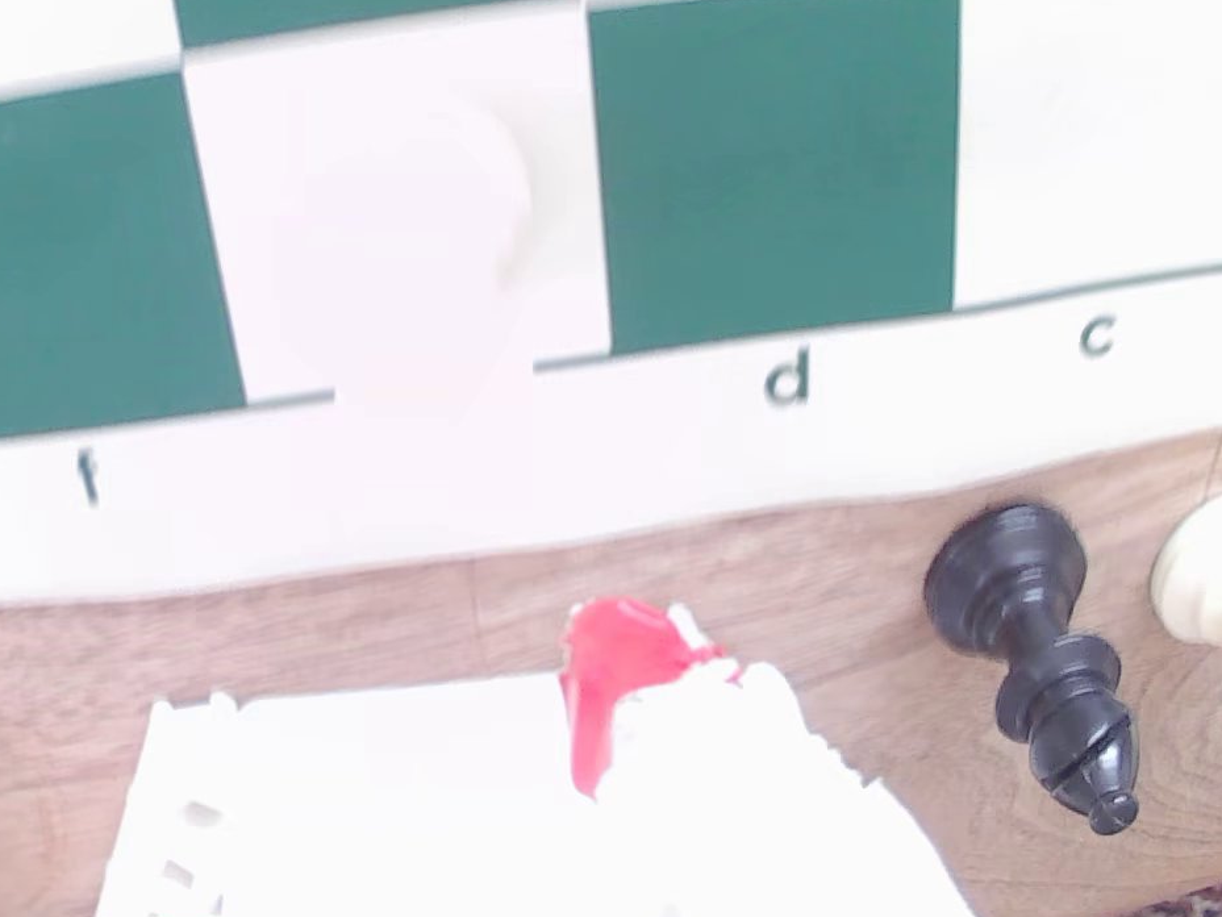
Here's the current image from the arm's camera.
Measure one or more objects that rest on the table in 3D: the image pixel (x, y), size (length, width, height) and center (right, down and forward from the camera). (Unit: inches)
1. black chess piece: [1006, 584]; [0.8, 0.5, 1.6]; [1.9, 0.8, 6.7] in

